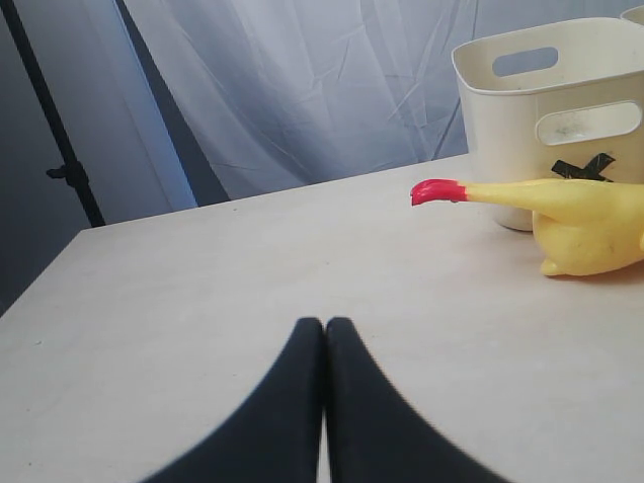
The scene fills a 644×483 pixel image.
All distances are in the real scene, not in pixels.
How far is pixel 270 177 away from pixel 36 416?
0.64m

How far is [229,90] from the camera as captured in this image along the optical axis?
875mm

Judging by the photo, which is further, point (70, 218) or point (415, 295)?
point (70, 218)

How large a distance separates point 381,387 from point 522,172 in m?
0.42

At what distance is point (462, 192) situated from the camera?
0.41 meters

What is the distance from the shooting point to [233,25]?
789mm

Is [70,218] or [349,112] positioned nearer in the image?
[349,112]

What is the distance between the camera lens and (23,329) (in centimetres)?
54.8

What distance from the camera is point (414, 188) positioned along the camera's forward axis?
17.68 inches

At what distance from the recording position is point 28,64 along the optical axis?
28.67 inches

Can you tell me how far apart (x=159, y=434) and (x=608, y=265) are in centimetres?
36.8

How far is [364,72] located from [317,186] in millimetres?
221

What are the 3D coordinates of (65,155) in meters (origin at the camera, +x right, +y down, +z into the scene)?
(-0.406, -0.136, 0.789)

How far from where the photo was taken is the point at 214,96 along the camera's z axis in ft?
2.94

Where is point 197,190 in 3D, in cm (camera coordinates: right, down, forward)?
(-26.5, -10.9, 106.4)

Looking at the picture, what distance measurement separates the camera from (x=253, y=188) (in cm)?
102.4

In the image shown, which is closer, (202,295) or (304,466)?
(304,466)

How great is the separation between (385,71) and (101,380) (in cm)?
58.9

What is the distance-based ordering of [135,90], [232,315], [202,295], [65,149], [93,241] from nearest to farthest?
[232,315]
[202,295]
[93,241]
[65,149]
[135,90]

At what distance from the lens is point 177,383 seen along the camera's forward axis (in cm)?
42.1

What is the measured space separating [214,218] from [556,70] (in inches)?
19.00

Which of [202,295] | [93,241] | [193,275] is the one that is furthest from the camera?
[93,241]

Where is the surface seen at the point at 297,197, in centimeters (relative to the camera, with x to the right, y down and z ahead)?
(-3.4, -6.0, 68.7)
